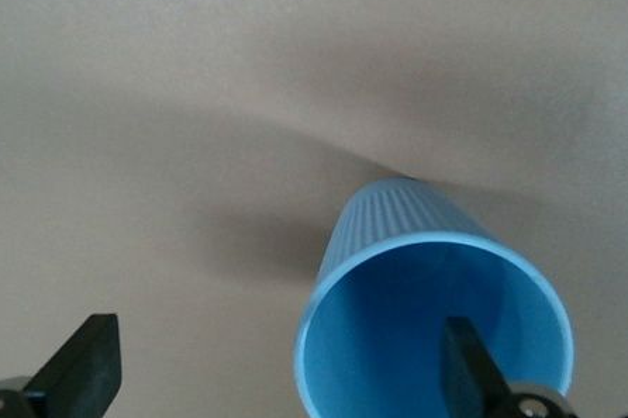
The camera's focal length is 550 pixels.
**Question:** How far is the cup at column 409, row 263 from my fingertips?
**Answer:** 0.110 m

